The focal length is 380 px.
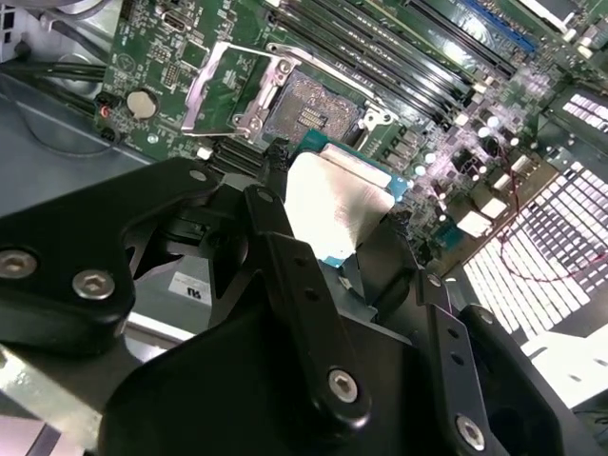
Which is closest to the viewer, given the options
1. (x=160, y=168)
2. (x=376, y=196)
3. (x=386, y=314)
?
(x=160, y=168)

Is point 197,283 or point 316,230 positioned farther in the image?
point 197,283

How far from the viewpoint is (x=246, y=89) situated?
0.267m

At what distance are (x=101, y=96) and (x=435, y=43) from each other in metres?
0.229

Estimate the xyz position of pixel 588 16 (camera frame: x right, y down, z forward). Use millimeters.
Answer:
(181, -134, 238)

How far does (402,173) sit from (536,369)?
0.224 meters

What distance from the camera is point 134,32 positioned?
0.808ft

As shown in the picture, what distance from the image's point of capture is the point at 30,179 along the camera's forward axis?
0.225m

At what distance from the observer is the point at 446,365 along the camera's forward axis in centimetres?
7.9

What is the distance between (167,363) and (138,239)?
1.36 inches

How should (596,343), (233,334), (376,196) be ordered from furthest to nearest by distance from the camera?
(596,343)
(376,196)
(233,334)

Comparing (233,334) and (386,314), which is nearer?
(233,334)

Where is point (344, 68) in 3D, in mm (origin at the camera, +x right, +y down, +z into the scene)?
(28, -109, 256)

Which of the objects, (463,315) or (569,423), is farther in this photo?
(463,315)

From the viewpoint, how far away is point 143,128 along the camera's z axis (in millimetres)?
285

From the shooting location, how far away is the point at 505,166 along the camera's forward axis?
28.9 cm

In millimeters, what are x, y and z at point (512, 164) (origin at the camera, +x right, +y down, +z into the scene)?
(157, -48, 283)

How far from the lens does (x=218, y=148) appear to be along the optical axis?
28.8 cm

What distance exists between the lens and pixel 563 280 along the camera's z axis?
0.232 m

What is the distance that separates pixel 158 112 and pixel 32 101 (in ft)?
0.307

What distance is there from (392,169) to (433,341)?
227 mm

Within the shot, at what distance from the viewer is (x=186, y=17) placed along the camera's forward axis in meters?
0.240

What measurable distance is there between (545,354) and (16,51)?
40.1cm
